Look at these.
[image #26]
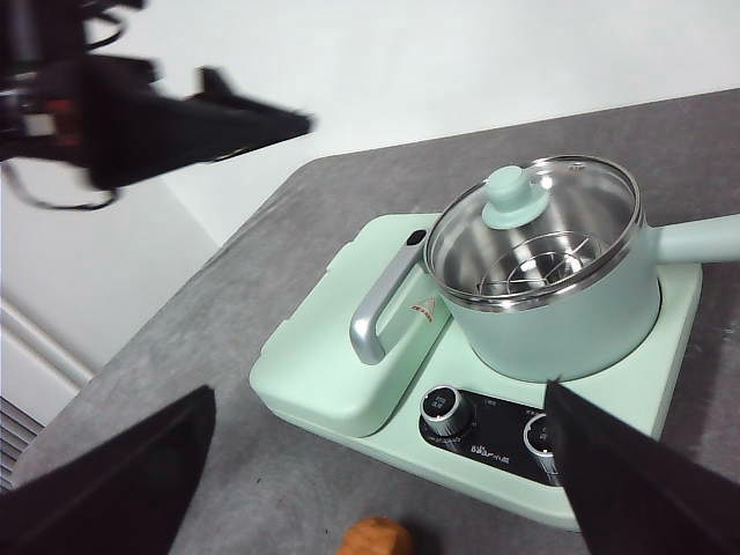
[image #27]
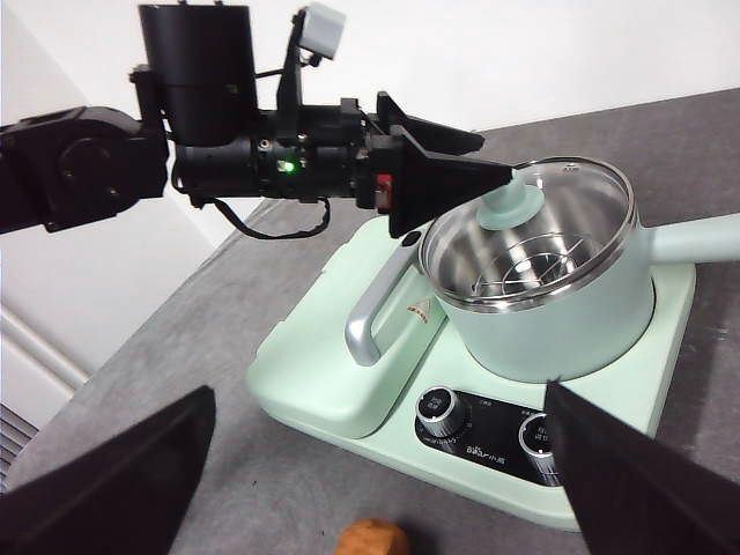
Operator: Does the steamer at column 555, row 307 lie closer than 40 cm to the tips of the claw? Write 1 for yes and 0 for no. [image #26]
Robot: 1
